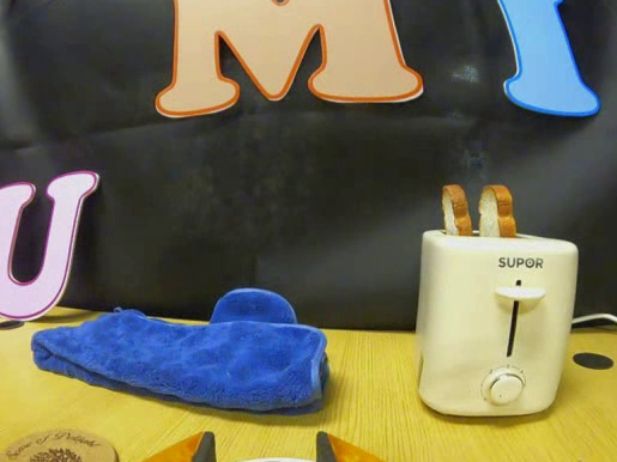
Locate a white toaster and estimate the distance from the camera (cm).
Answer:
[497, 324], 27.4 cm

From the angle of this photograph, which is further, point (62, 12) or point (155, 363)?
point (62, 12)

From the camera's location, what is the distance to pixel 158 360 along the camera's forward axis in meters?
0.35

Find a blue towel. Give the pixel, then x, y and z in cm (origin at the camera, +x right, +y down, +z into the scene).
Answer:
(188,366), at (-11.4, 14.7, 33.4)

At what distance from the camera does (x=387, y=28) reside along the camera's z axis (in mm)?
499

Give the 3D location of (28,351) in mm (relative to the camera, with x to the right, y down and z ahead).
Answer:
(-406, 187, 424)

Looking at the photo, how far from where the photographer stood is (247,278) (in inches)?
23.63

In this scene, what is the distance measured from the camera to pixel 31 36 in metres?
0.60

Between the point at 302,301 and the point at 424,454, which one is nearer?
the point at 424,454

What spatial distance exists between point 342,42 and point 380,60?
63 millimetres

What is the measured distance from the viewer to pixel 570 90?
0.48m

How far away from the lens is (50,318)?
1.949 feet

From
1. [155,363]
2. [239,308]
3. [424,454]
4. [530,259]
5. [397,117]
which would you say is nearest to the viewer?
[424,454]

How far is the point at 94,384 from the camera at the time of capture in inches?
13.53

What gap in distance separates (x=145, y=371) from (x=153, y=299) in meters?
0.33

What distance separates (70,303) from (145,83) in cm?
50.8

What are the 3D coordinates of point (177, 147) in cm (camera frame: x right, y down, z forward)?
(-20.5, -15.6, 58.0)

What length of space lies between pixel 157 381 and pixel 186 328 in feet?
0.38

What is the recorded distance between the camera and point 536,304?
264mm
